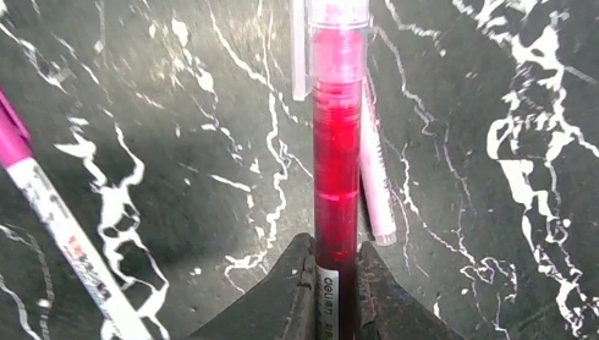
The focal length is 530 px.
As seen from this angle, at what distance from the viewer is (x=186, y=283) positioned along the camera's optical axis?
23.4cm

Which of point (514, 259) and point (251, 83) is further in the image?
point (514, 259)

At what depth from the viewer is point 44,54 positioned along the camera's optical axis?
0.21 meters

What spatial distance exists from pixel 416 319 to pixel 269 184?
156 mm

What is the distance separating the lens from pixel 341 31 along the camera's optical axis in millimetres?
93

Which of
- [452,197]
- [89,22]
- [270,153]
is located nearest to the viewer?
[89,22]

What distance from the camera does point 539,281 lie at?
0.28m

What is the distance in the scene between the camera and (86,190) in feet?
0.72

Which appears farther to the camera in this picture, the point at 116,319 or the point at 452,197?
the point at 452,197

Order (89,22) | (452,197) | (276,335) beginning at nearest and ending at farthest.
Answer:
(276,335) → (89,22) → (452,197)

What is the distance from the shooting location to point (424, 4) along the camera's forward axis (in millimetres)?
250

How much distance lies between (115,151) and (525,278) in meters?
0.22

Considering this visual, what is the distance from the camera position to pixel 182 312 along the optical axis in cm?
23.4

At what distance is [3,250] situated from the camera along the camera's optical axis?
215mm

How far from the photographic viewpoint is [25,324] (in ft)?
0.72

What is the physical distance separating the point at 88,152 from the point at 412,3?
0.16m

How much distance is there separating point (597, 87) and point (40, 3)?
0.890 feet

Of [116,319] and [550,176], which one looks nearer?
[116,319]

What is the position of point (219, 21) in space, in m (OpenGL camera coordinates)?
(-0.033, 0.062, -0.228)

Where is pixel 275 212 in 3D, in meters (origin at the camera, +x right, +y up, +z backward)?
(-0.010, -0.019, -0.241)

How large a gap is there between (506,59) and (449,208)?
0.08 meters

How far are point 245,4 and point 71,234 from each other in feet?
0.38

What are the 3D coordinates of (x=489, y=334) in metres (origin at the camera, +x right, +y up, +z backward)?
(0.103, -0.089, -0.276)
